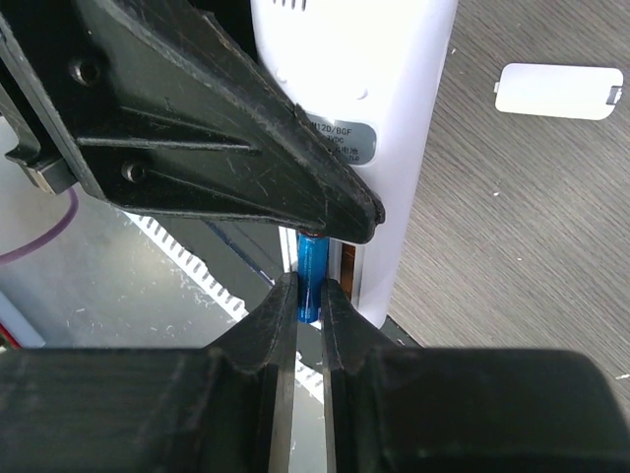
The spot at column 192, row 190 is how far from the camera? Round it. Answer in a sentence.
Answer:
Measured from the camera, the spot at column 192, row 190 is 11 centimeters away.
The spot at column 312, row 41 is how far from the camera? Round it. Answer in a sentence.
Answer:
Measured from the camera, the spot at column 312, row 41 is 8 centimeters away.
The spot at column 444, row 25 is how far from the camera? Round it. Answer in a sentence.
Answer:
Measured from the camera, the spot at column 444, row 25 is 8 centimeters away.
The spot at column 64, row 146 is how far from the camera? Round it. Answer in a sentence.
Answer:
Measured from the camera, the spot at column 64, row 146 is 10 centimeters away.
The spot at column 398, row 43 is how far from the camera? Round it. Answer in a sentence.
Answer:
Measured from the camera, the spot at column 398, row 43 is 7 centimeters away.
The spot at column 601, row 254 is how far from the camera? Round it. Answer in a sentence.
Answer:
Measured from the camera, the spot at column 601, row 254 is 24 centimeters away.
